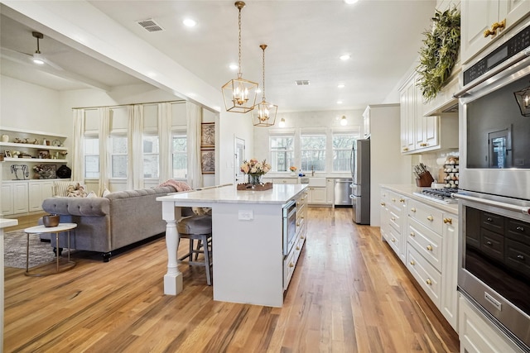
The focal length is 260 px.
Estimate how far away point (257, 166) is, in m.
3.20
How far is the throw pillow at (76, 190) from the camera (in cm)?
498.0
